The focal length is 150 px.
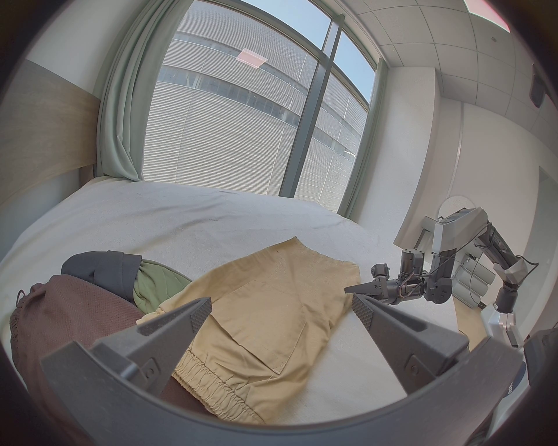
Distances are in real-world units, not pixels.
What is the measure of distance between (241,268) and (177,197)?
23.37 inches

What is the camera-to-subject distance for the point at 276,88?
107.6 centimetres

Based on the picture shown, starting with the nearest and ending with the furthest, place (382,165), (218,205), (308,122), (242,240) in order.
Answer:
(242,240), (218,205), (308,122), (382,165)

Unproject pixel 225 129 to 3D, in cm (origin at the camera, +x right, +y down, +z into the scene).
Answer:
(-41.7, -73.0, 101.8)

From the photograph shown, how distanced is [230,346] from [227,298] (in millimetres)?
76

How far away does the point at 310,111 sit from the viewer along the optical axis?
1259 millimetres

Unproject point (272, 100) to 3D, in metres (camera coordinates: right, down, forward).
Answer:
(-0.053, -1.101, 1.113)

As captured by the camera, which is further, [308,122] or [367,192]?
[367,192]

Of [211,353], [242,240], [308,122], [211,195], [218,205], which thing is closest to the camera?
[211,353]

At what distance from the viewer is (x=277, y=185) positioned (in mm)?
1550

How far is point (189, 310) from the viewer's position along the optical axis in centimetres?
6.6

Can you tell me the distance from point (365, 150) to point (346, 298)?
2.125m

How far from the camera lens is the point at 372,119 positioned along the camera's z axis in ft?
5.211

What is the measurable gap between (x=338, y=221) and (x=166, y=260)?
1.121 meters

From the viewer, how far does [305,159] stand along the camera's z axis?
4.948 ft

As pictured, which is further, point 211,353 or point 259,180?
point 259,180

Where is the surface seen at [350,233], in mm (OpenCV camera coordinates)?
(452, 63, 894)

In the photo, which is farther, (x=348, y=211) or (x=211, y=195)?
(x=348, y=211)

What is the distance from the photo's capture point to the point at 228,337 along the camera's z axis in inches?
5.91

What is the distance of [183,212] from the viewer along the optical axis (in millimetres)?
502

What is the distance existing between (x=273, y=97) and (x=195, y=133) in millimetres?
766

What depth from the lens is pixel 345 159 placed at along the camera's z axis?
1848 millimetres

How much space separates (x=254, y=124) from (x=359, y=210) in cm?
174.5
